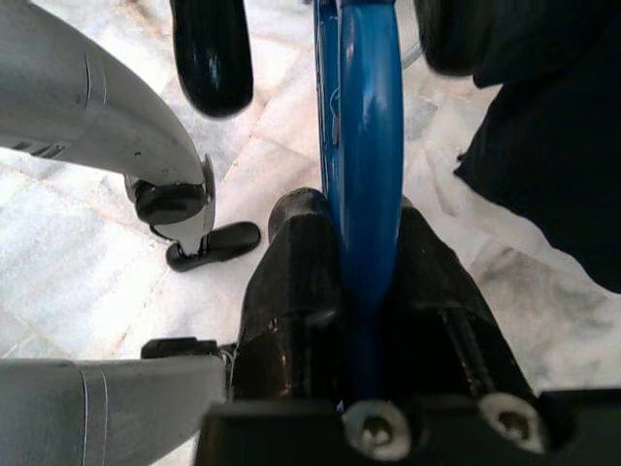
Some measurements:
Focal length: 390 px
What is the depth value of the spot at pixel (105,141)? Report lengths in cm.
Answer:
28.0cm
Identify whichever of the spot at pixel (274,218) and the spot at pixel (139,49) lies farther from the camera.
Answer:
the spot at pixel (139,49)
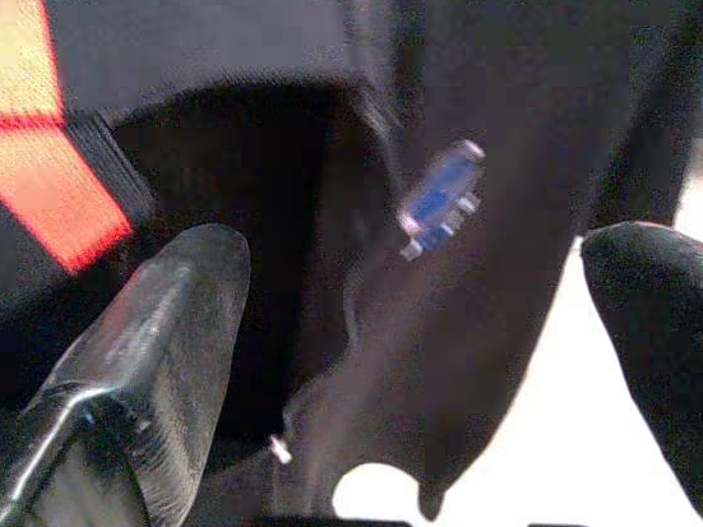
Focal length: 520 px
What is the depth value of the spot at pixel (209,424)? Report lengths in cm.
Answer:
7.6cm
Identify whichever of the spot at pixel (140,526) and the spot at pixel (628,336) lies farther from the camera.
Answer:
the spot at pixel (628,336)
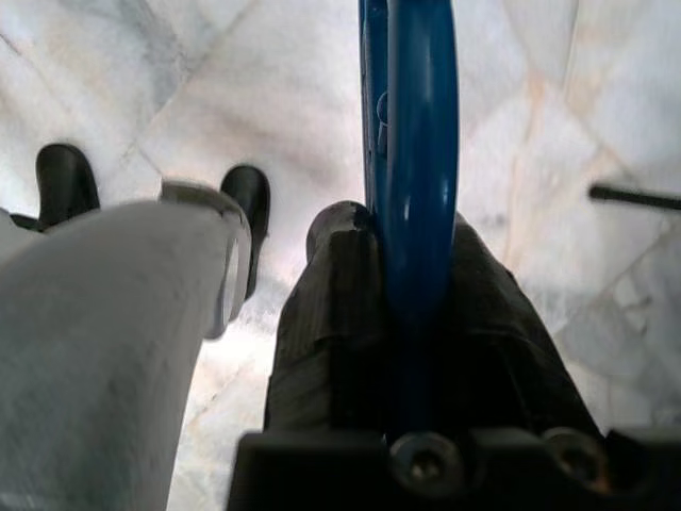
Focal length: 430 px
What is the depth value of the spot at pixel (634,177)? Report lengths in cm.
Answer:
62.9cm
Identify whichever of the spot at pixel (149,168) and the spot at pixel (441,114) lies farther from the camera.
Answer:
the spot at pixel (149,168)
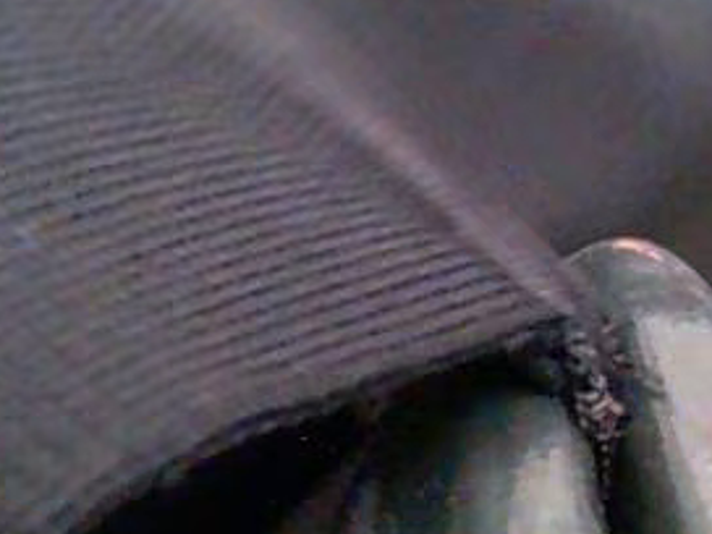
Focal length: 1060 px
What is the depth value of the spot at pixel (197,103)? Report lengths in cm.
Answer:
7.6cm
